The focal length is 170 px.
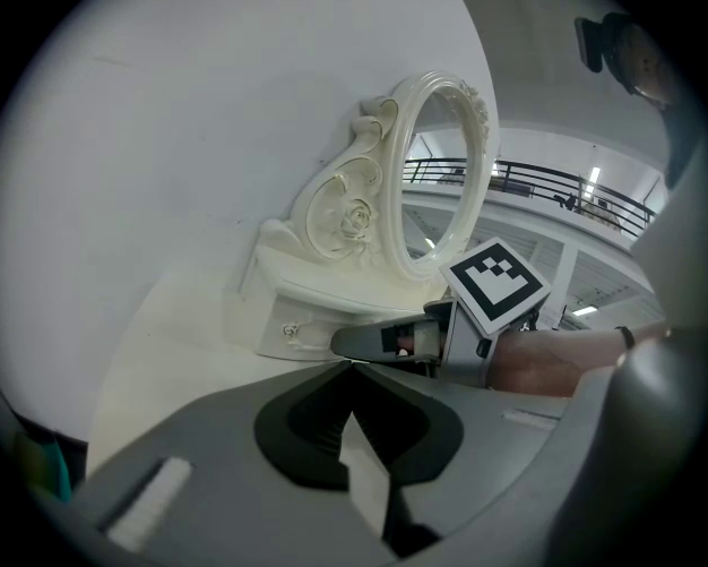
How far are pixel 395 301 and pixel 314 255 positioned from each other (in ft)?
0.96

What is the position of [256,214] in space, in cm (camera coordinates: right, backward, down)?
(-14.2, -21.7, -10.1)

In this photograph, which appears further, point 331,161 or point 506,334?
point 331,161

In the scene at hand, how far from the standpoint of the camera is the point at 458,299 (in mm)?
104

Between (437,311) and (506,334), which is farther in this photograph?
(437,311)

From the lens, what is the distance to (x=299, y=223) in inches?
8.96

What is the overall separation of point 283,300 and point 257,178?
0.19 meters

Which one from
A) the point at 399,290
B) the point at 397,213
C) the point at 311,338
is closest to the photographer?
the point at 311,338

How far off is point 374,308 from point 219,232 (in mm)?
233

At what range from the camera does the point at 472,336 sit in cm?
9.1

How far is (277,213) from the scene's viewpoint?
23.4cm

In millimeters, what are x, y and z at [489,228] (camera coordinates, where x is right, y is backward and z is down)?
(2565, -2667, -1048)

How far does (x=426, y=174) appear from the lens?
3.63 m

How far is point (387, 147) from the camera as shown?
0.25 m

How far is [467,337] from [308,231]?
0.743 ft

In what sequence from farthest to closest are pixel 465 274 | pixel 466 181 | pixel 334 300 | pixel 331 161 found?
pixel 466 181
pixel 331 161
pixel 334 300
pixel 465 274

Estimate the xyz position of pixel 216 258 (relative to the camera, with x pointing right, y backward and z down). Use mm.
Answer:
(-198, -204, -36)

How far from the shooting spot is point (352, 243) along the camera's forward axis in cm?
29.6

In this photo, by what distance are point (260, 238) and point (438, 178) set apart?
4.61 meters

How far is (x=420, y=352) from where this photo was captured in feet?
0.41

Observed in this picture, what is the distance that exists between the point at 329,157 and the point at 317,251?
161 mm

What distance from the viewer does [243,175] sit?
0.18 m
